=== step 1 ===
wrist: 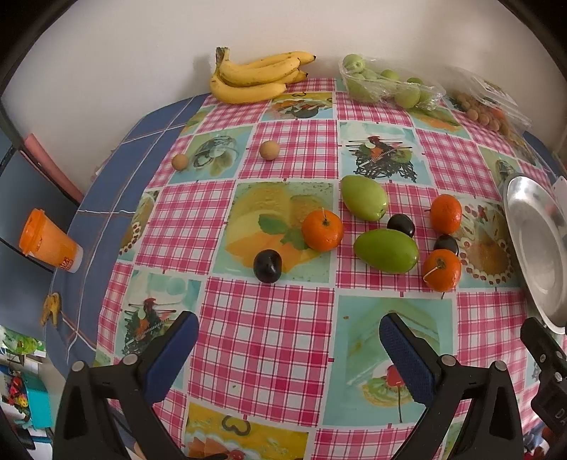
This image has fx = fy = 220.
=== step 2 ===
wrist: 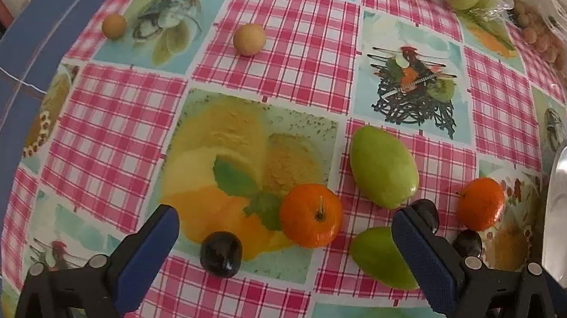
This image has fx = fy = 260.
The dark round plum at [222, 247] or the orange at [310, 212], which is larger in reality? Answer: the orange
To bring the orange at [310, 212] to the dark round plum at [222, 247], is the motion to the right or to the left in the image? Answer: left
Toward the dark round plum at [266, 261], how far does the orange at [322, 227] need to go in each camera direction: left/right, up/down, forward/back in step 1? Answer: 4.6 cm to the left; 2.8 cm down; 0.0 cm forward
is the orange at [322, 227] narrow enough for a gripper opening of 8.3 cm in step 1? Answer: yep
